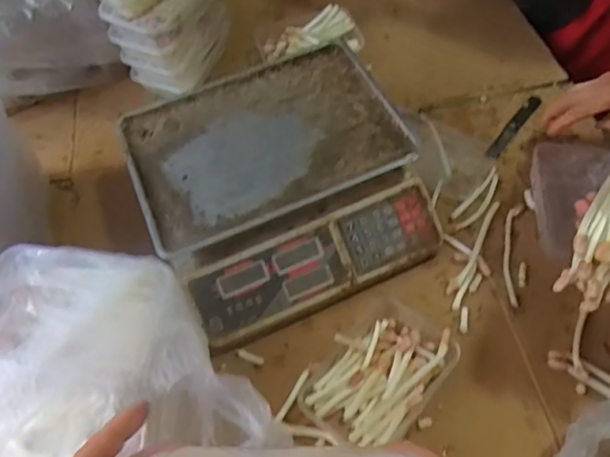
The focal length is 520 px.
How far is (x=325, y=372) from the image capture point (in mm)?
578

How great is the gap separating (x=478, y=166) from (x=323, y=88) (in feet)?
0.77

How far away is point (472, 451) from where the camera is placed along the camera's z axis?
21.82 inches

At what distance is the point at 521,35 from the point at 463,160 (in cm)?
27.9

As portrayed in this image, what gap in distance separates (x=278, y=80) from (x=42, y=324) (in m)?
0.42

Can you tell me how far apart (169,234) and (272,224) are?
12.3 centimetres

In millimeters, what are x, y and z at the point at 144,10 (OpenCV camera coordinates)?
(-213, -289, 686)

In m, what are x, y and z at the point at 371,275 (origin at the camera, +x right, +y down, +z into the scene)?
(0.082, 0.058, 0.638)

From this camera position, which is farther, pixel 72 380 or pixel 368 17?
pixel 368 17

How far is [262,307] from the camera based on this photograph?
618mm

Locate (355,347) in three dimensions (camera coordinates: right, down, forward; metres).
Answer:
(0.058, 0.137, 0.593)

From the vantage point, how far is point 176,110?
0.69 m

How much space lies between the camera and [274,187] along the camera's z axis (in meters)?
0.62

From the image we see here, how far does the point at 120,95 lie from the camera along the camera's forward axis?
0.85m

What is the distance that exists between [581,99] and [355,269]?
362mm

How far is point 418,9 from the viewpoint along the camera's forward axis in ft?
2.87

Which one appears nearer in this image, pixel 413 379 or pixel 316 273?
pixel 413 379

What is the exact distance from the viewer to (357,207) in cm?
63.5

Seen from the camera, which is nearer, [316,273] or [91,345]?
[91,345]

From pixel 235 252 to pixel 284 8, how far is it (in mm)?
491

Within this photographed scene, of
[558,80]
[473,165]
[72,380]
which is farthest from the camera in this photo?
[558,80]

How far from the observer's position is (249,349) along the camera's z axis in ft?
2.09

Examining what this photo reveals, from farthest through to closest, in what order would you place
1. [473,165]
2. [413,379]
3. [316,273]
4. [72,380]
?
[473,165] → [316,273] → [413,379] → [72,380]
